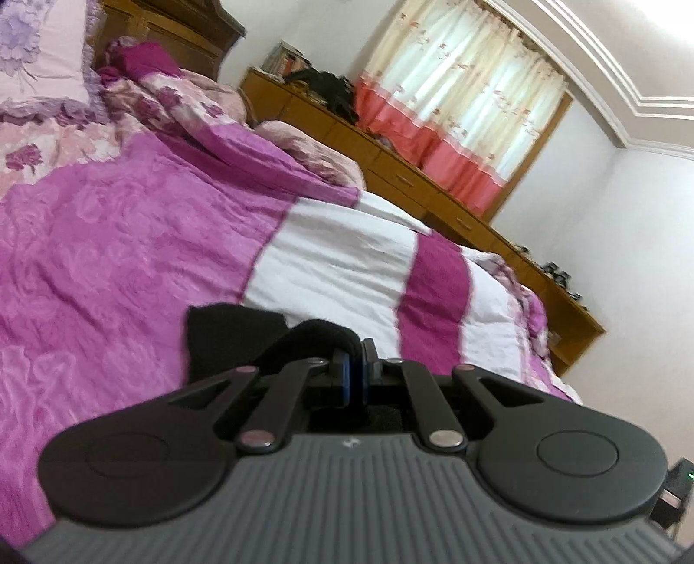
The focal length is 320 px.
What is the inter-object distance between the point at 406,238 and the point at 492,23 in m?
2.796

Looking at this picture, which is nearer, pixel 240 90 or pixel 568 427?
pixel 568 427

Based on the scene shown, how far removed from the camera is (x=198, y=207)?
1.848 ft

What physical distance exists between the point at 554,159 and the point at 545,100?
57.9cm

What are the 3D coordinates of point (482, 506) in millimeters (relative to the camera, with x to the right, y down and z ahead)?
(21, 39, 39)

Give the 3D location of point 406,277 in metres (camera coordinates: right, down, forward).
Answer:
(0.120, 0.021, 0.714)

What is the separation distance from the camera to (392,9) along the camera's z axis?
7.092 ft

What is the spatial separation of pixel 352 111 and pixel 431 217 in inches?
40.46

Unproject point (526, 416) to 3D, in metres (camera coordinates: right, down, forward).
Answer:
(0.040, 0.034, 0.061)

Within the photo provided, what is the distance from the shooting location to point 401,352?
0.584m

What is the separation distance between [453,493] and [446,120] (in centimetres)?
284.2

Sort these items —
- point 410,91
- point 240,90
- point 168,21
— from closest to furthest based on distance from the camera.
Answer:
point 168,21 < point 240,90 < point 410,91

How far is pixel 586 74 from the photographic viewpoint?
6.504 ft

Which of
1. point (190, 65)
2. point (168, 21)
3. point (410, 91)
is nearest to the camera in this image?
point (168, 21)

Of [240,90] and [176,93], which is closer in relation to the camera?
[176,93]

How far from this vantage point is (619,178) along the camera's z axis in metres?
2.287

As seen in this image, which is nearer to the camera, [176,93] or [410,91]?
[176,93]

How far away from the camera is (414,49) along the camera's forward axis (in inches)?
89.40

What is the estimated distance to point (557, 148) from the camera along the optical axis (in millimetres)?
2503

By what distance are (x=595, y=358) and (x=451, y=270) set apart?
1.968 meters

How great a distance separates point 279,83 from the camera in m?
2.146

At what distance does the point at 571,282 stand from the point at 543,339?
1672 mm

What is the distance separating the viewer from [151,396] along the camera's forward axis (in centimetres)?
24.3
